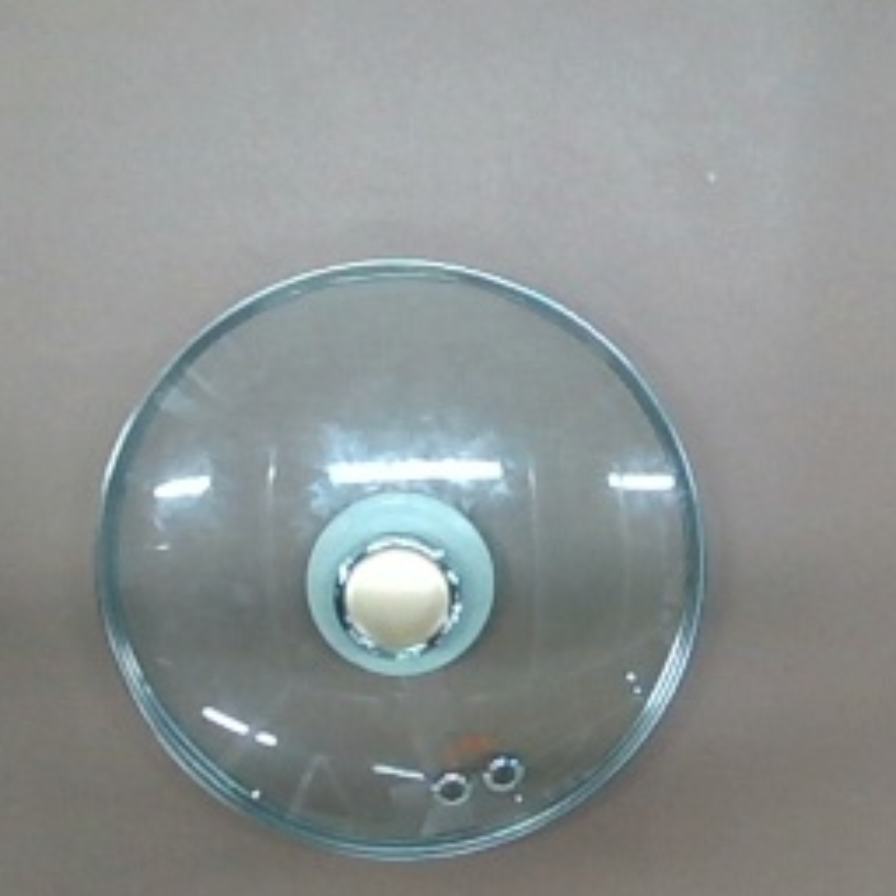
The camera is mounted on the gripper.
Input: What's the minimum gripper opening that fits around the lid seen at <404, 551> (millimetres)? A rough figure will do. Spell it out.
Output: two hundred thirty-nine millimetres
